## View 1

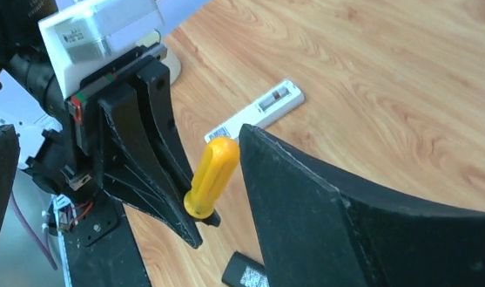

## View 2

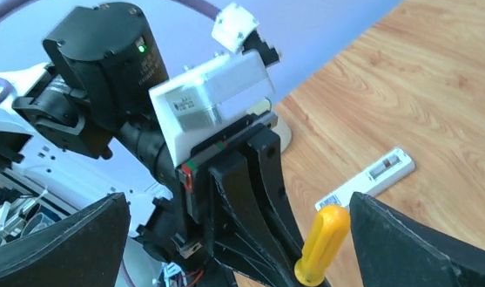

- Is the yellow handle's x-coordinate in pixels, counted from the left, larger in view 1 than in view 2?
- No
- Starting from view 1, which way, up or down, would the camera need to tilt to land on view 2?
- Up
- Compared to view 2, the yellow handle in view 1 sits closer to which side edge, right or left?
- Left
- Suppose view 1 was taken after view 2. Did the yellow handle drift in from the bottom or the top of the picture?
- The bottom
